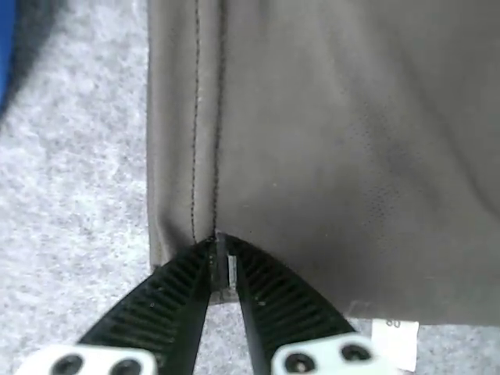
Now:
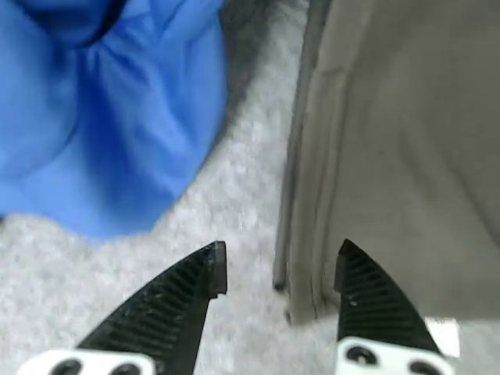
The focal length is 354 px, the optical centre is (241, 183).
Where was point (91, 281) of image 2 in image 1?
out of view
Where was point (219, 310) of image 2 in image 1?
[80, 309]
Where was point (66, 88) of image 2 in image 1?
out of view
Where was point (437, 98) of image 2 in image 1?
out of view
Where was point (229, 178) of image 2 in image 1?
[68, 97]
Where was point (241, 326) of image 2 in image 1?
hidden
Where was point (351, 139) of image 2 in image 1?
[247, 35]
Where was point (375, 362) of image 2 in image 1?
on the gripper
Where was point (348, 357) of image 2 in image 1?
on the gripper
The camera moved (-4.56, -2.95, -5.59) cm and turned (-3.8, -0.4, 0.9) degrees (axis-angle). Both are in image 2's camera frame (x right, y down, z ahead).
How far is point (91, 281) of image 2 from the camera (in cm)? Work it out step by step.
Match in image 1: out of view, so can't triangulate
Depth by eye ≈ 18.3 cm
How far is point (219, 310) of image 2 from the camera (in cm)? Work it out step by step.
Match in image 1: (80, 309)
Lens distortion: small
Corrected for the turn = (80, 309) rotated by (3.8, 0.4, -0.9) degrees = (88, 285)
Shift in x = 88 − 219 = -131 px
Pixels from centre = 88 − 241 = -153 px
Depth = (focal length × move right − pixels from centre × move ahead) / shift = (354 × (-4.56) − (-153) × (-5.59)) / (-131) = (-1614.24 − 855.27) / (-131) = -2469.51 / (-131) = 18.9 cm
